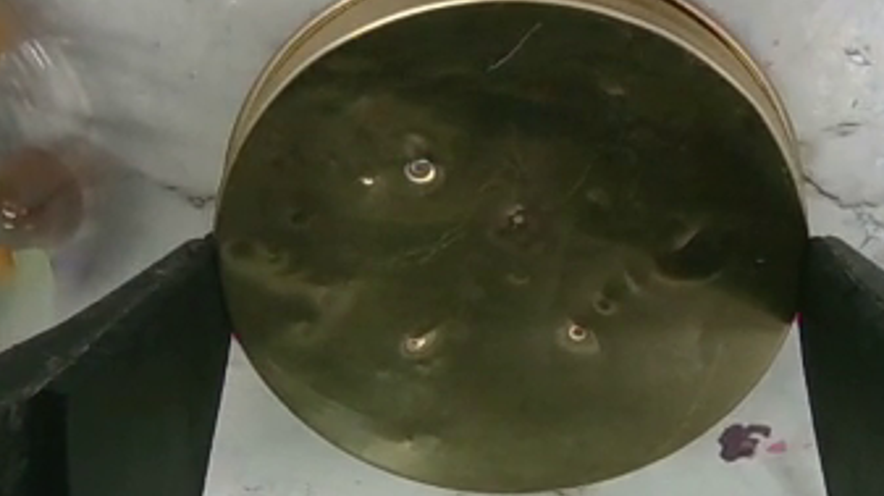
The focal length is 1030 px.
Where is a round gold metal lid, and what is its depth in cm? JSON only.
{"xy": [512, 221], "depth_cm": 13.8}
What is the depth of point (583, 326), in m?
0.145
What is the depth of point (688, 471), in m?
0.179
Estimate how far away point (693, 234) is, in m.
0.140
